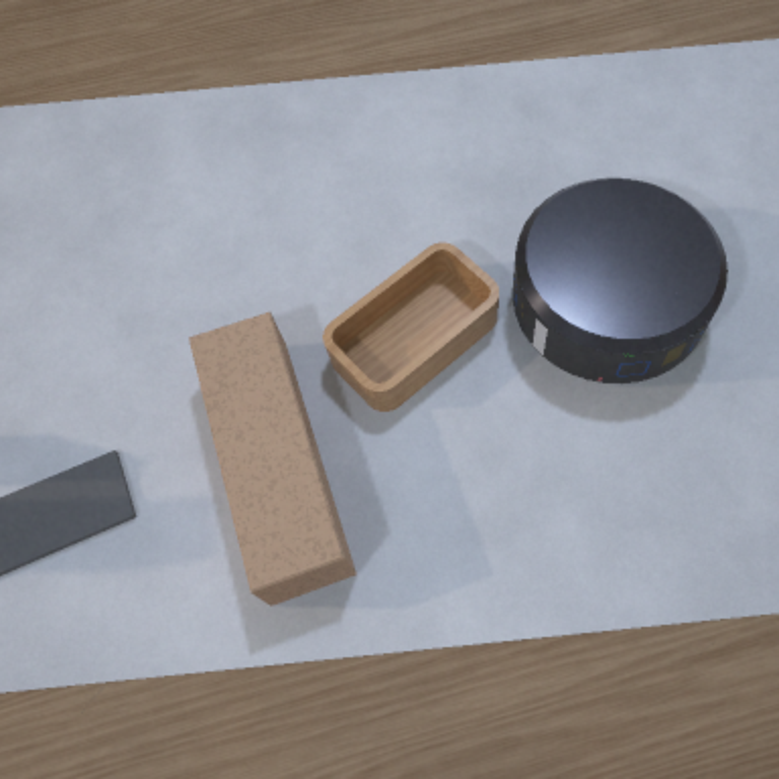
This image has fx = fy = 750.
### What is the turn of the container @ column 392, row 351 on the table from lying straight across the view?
about 41 deg

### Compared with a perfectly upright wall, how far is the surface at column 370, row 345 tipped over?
about 90 deg

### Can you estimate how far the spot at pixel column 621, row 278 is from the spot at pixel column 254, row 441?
about 154 millimetres

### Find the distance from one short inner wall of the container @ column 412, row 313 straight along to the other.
about 64 millimetres

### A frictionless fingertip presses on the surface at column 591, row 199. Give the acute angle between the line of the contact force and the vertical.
about 0 deg

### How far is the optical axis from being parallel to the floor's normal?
about 26 deg

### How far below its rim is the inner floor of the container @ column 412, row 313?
about 17 millimetres

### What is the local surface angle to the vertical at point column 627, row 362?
about 1 deg

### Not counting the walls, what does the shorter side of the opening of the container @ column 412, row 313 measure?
about 33 millimetres

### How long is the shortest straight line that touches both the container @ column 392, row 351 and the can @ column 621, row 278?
about 7 millimetres

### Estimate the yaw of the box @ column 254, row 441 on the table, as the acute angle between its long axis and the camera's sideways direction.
about 72 deg

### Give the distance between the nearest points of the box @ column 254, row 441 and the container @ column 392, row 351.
about 16 millimetres

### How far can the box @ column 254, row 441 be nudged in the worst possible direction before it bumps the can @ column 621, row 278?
about 97 millimetres

